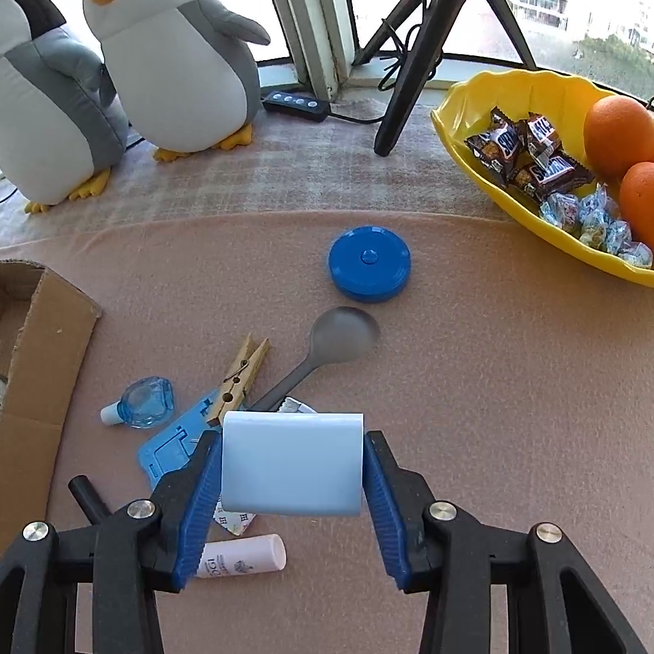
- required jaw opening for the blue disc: 5.0 centimetres
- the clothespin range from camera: 20.4 centimetres
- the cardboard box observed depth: 18.9 centimetres
